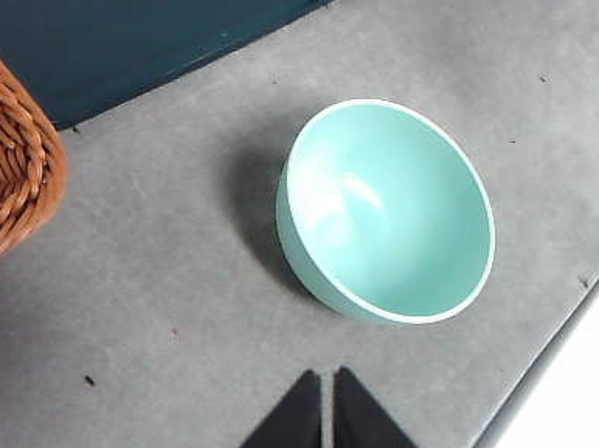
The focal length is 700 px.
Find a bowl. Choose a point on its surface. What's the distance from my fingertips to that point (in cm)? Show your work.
Where the fingertips would meet: pixel (334, 390), depth ≈ 12.3 cm
Bowl: pixel (387, 213), depth ≈ 40.7 cm
Ahead = object depth - fingertip depth = 40.7 - 12.3 = 28.4 cm
Right of the fingertips ≈ 3.3 cm
Down from the fingertips ≈ -3.4 cm
Straight-line distance = √(ahead² + right² + down²) = √(28.4² + 3.3² + (-3.4)²) = 28.8 cm
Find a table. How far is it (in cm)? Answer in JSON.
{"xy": [132, 361], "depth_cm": 31.8}
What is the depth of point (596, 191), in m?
0.518
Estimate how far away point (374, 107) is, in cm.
37.7
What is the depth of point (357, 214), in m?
0.407
